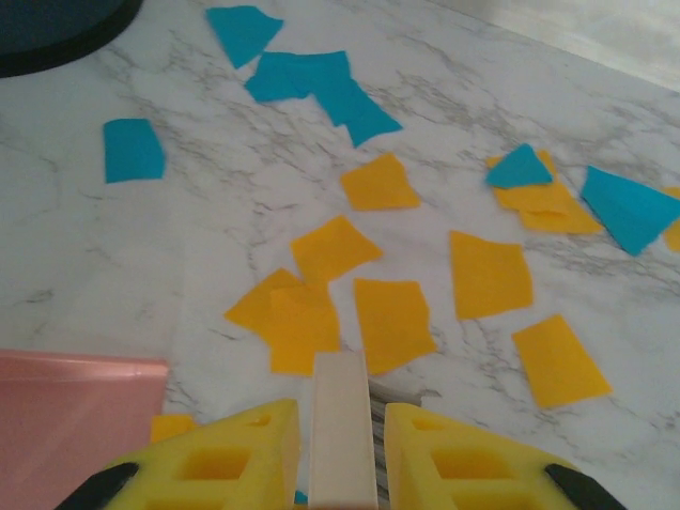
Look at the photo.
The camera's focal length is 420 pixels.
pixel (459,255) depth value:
11.3 inches
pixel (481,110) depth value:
14.4 inches
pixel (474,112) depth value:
14.4 inches
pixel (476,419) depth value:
9.2 inches
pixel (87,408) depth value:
8.2 inches
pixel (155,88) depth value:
12.8 inches
